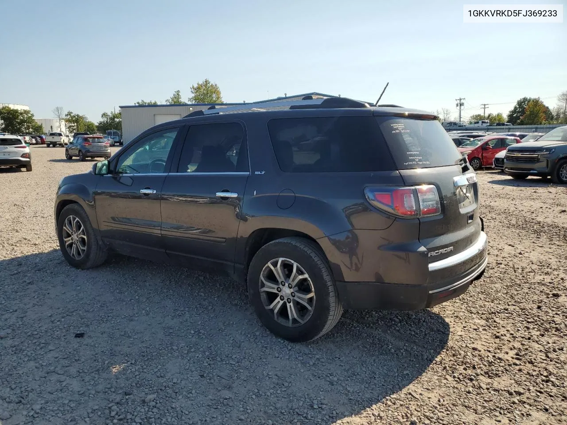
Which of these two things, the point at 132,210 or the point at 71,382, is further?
the point at 132,210

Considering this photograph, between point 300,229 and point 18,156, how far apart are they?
20187mm

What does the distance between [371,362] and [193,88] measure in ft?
235

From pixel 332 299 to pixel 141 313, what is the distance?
6.40 feet

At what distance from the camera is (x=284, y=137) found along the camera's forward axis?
144 inches

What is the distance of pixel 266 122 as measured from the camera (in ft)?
12.4

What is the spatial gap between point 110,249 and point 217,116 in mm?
2180

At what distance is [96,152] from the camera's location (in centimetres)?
2645

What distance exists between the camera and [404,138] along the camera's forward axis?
10.8 feet

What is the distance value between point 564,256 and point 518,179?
10.7 metres

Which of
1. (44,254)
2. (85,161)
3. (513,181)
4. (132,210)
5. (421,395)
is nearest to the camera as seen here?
(421,395)

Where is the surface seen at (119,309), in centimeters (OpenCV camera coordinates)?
(-158, 94, 420)

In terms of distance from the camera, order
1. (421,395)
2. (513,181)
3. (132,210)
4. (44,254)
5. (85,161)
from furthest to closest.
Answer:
(85,161) > (513,181) > (44,254) > (132,210) > (421,395)

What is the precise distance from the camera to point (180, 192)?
4.20 m

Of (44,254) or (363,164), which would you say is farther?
(44,254)

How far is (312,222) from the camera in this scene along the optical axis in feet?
10.7

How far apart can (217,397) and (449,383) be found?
5.17 feet

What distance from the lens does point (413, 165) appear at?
3172 millimetres

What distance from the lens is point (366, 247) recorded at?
307 cm

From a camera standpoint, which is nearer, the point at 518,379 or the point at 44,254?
the point at 518,379

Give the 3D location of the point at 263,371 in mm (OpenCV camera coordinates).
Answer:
(-142, 1151, 3143)

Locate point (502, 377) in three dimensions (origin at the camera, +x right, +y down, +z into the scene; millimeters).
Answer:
(1523, 1150, 3023)

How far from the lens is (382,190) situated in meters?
3.03
